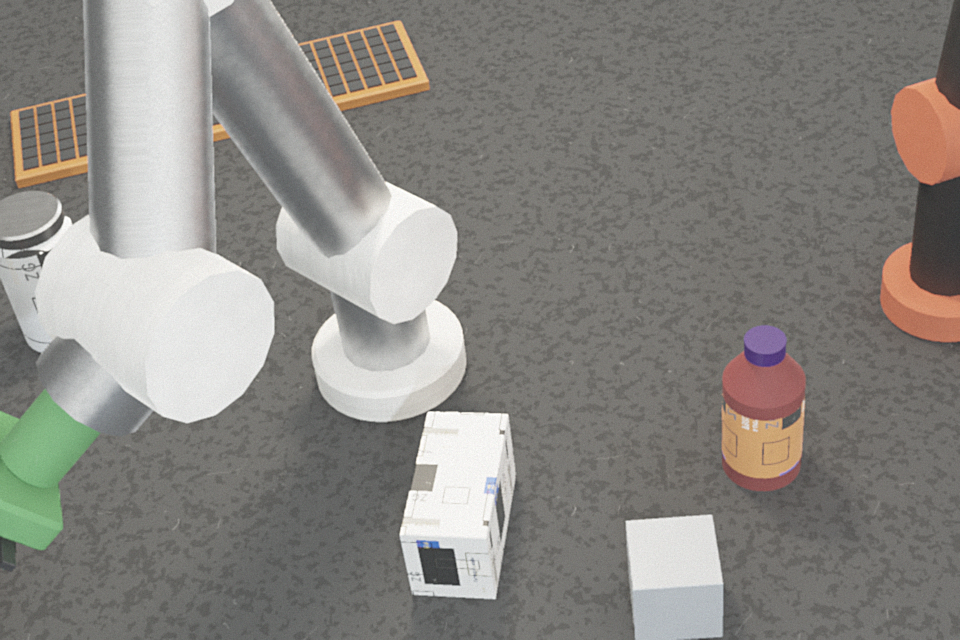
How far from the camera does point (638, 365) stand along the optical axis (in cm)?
127.7

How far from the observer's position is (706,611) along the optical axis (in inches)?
41.34

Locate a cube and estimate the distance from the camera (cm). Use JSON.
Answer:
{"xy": [675, 578], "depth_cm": 103.6}

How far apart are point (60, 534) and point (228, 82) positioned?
0.421m

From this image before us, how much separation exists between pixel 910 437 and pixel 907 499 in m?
0.064

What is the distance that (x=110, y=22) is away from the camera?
2.911 feet

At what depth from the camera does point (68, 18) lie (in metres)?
1.801

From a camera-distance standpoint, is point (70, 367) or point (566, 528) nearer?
point (70, 367)

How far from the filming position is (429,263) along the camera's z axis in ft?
3.909

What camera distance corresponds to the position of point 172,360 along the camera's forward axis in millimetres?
872

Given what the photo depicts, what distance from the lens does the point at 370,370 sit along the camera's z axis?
1254 millimetres

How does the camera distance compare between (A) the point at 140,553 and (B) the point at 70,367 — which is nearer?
(B) the point at 70,367

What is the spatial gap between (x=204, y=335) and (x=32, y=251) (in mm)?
456

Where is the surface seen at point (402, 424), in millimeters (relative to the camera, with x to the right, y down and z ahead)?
(-64, 86, 1254)

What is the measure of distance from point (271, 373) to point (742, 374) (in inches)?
16.70

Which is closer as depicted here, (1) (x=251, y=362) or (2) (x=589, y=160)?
(1) (x=251, y=362)

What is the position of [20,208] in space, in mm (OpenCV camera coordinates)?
(-390, -95, 1298)

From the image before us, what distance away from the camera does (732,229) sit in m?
1.394
